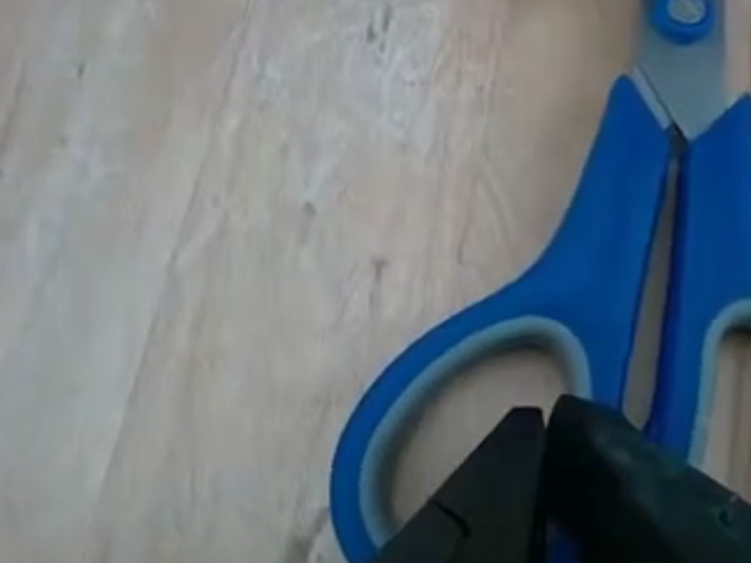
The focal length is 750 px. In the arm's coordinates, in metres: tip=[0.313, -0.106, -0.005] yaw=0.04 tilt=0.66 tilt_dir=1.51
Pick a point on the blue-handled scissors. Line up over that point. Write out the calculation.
Blue-handled scissors: pixel (629, 327)
Spot straight below the gripper: (541, 440)
Error right in the image ≈ 0.014 m
Error up in the image ≈ 0.016 m
Image right, in the arm's axes = (cos(yaw), sin(yaw)) = (cos(0.04), sin(0.04)) = (0.999, 0.040)
Image up, in the arm's axes = (-sin(yaw), cos(yaw)) = (-0.040, 0.999)
Move = error right × image right + error up × image up = 0.014 × (0.999, 0.040) + 0.016 × (-0.040, 0.999) = (0.013, 0.017) m
New position = tip + move = (0.313, -0.106) + (0.013, 0.017) = (0.326, -0.089) m
Length of the move = √(0.013² + 0.017²) = 0.021 m
Already lined up (within 0.02 m)? 0.021 ≥ 0.02, so no
